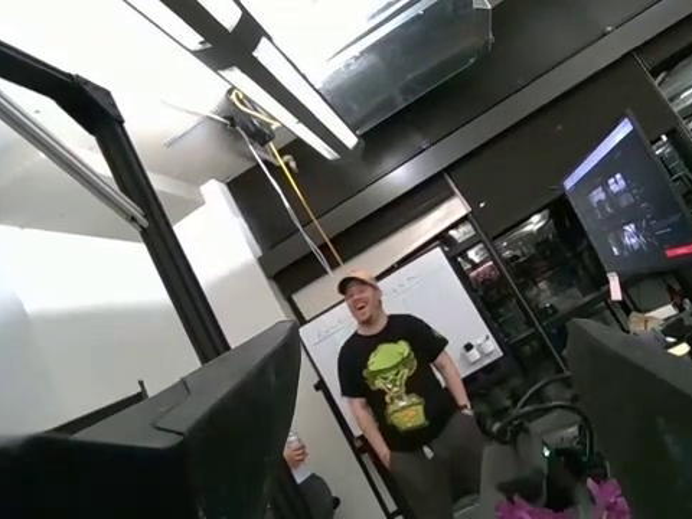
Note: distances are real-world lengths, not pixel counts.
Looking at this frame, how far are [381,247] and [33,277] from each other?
2110 mm

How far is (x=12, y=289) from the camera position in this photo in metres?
2.405

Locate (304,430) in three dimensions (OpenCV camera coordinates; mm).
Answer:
(-284, 1227, 3398)

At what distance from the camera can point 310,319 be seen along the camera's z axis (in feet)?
10.807

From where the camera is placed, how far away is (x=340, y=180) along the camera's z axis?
11.742 feet

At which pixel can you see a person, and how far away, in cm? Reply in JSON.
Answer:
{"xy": [398, 382], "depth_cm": 212.4}

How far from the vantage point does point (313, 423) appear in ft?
11.060

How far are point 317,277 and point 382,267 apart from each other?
1.702 feet

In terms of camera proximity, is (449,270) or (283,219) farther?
(283,219)

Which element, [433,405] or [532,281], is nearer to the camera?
[433,405]

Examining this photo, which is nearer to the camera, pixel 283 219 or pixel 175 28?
pixel 175 28

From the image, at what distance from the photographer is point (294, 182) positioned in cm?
366.6

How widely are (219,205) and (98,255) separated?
0.994 meters

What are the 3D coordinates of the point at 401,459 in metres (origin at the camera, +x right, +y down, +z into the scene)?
(0.260, 0.920, 2.127)

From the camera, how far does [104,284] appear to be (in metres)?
2.826

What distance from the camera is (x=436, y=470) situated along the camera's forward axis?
6.781ft

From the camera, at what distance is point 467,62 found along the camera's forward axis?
312.4cm

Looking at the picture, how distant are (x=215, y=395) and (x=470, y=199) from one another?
3475mm
